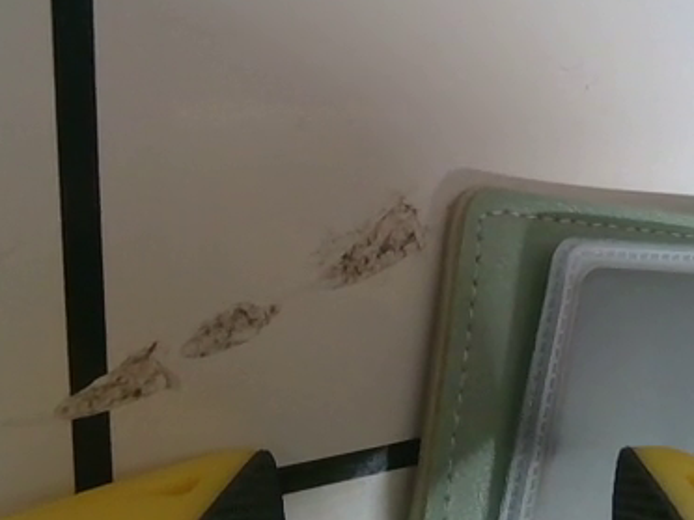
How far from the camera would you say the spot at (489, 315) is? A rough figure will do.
The depth is 103 mm.
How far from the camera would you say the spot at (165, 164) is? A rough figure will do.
The depth is 83 mm.
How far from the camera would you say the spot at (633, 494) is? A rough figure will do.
The depth is 84 mm.
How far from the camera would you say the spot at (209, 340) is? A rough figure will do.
The depth is 90 mm.
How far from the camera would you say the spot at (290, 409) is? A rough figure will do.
The depth is 95 mm.
